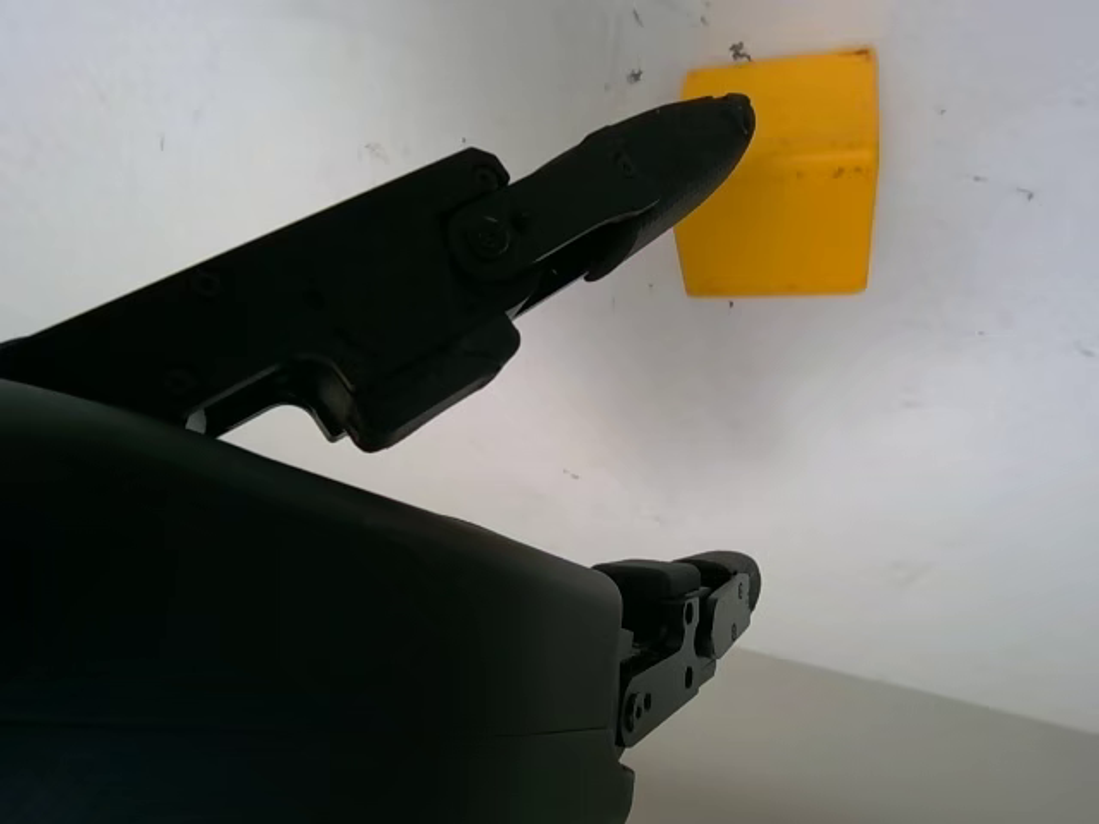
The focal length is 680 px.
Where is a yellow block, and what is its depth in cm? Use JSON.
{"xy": [787, 224], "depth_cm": 17.1}
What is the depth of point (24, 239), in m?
0.357
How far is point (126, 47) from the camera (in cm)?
23.4
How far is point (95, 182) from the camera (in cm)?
30.0
